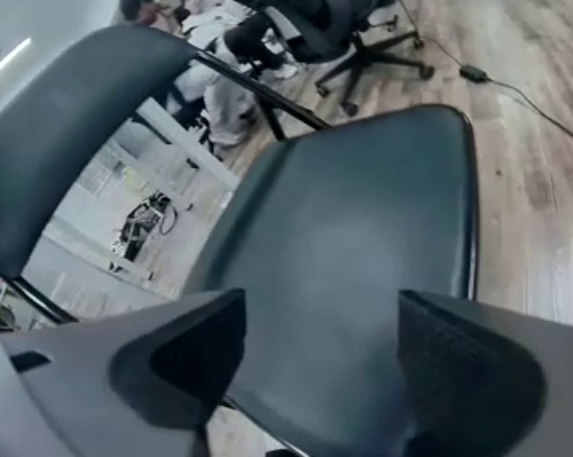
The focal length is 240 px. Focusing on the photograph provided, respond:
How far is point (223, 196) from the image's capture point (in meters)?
1.427

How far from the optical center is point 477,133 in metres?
0.599

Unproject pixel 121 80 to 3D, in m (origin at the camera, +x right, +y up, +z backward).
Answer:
(-0.266, 0.215, -0.298)

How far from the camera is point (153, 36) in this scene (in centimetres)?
31.2

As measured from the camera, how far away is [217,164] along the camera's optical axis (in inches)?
33.57

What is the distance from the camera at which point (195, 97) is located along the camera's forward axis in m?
1.436

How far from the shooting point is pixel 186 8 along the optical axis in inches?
65.09

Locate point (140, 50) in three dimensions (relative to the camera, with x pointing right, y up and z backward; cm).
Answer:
(-25.1, 27.7, -30.3)

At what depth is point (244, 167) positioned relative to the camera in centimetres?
144.5

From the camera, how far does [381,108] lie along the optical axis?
0.933m

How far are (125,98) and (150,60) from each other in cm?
7.6

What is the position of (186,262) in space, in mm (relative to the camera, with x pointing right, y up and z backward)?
(-541, -194, -1315)

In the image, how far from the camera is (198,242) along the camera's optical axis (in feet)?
4.407
